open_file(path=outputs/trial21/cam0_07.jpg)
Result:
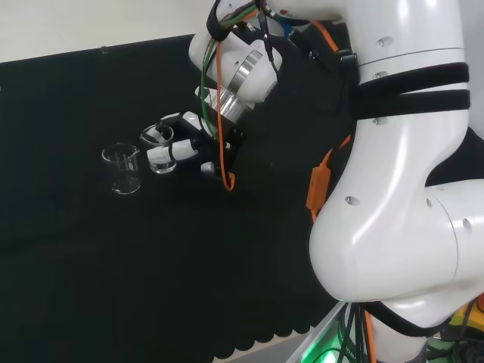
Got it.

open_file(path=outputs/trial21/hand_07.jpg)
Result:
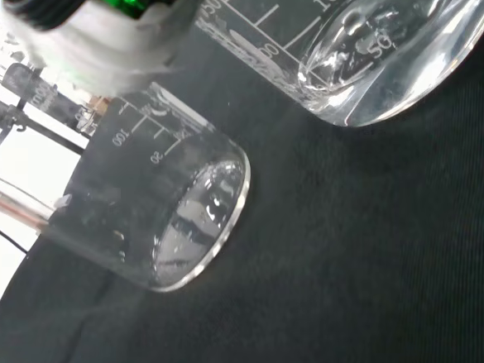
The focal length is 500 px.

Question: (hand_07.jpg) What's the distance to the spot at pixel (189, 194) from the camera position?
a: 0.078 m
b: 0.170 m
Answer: b

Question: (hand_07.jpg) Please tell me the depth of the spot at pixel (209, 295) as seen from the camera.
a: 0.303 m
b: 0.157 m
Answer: b

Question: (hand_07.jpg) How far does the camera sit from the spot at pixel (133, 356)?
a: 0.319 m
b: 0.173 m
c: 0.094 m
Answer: b

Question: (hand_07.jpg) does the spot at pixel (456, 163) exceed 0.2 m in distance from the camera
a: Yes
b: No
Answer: b

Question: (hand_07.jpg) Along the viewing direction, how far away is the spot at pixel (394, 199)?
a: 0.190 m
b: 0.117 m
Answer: b

